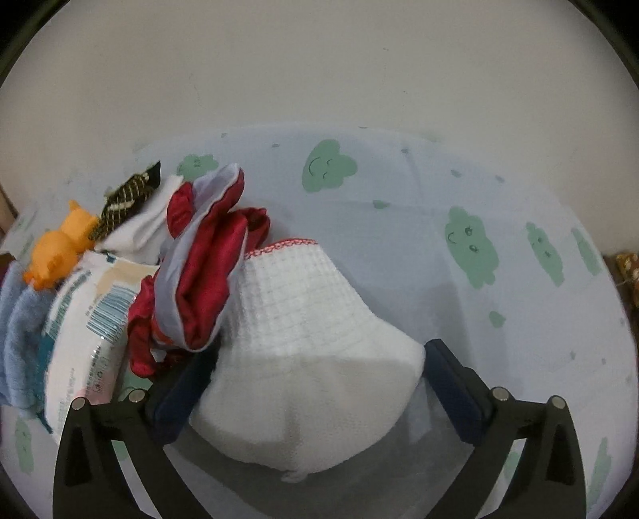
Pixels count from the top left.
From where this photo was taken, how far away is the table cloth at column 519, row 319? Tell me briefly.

Depth: 118 millimetres.

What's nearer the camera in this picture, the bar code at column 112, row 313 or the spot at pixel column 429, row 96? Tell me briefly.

The bar code at column 112, row 313 is the nearer one.

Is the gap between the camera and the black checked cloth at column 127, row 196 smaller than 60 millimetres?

no

